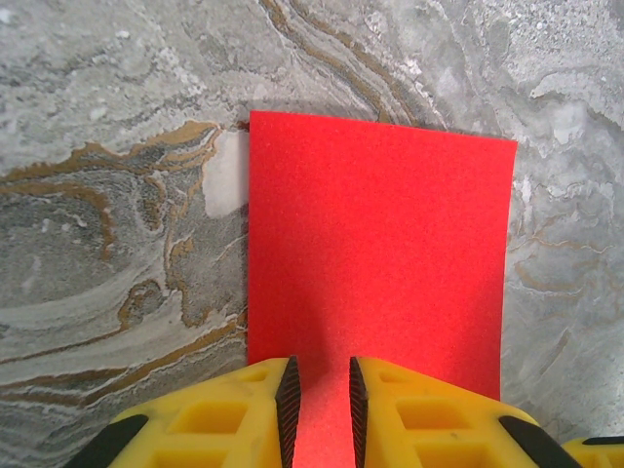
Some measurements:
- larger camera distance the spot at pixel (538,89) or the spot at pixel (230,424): the spot at pixel (538,89)
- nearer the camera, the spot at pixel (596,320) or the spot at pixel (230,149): the spot at pixel (230,149)
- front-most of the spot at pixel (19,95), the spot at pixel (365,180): the spot at pixel (19,95)
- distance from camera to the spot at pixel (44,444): 7.0 centimetres
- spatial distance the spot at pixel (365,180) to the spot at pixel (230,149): 3.5 centimetres
